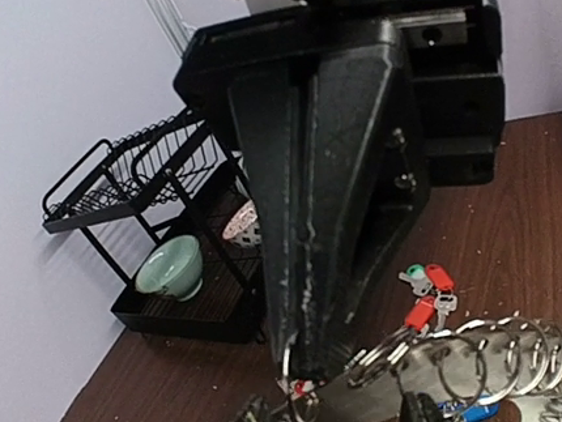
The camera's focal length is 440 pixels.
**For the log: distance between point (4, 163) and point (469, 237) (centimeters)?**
About 69.1 centimeters

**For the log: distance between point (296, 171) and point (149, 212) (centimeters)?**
About 71.5 centimeters

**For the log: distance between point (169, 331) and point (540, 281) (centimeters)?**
About 49.4 centimeters

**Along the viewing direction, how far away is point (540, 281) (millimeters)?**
About 397 millimeters

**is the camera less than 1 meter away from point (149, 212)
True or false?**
True

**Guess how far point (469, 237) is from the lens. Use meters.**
About 0.504 meters

